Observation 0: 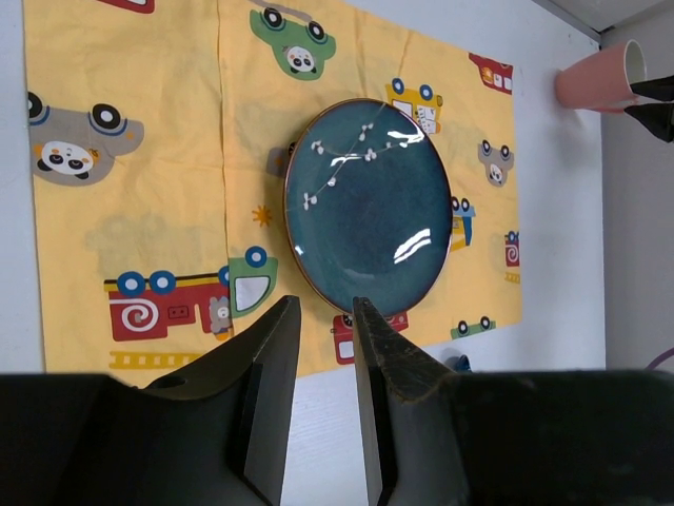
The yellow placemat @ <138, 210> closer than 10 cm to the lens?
no

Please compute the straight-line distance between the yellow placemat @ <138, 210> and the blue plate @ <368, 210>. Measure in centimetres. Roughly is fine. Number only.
21

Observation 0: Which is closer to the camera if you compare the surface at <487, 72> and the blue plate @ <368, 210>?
blue plate @ <368, 210>

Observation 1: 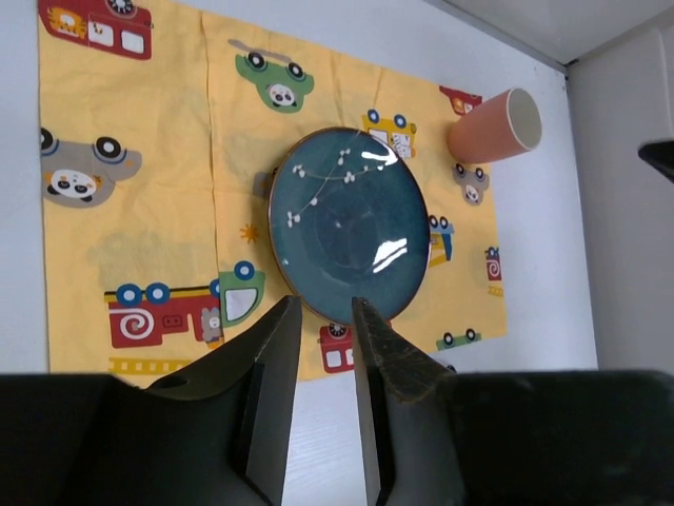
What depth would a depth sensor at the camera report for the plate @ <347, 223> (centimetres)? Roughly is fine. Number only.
45

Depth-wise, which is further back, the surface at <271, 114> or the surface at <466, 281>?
surface at <466, 281>

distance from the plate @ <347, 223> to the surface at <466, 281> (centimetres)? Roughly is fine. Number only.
22

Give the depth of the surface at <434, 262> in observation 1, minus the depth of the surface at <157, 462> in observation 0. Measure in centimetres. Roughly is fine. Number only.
49

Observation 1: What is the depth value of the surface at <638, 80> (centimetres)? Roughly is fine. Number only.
77

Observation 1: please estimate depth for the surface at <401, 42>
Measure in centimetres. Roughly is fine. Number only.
55

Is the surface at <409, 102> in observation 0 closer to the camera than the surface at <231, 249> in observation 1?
no

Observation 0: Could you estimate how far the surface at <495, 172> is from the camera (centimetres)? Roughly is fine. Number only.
56

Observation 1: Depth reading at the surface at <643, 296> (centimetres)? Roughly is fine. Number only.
77

